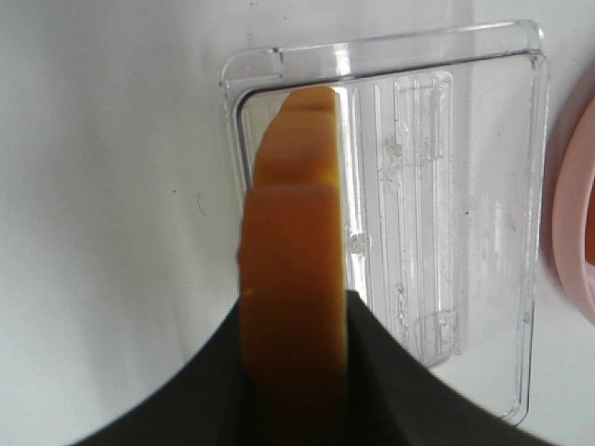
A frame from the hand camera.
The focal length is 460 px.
pixel <370, 114> vs pixel <501, 256>, which is further away Answer: pixel <501, 256>
I want to know how far pixel <174, 315> is from the camera. Use cm. Number only. Answer: 20.6
Compute the depth of pixel <351, 211> in camera coordinates. Use cm. Number only. Answer: 22.8
Compute the depth of pixel <582, 338> in camera coordinates. Use cm. Number only. Answer: 33.1
From this vantage point, how far off is pixel <267, 396>? Use cm. Number only. Answer: 7.6
Given 49 centimeters, is pixel <506, 187> nearer the camera than that? Answer yes or no. Answer: yes
So how far is pixel <501, 256> from pixel <582, 338>? Use cm. Number only. Answer: 11.6
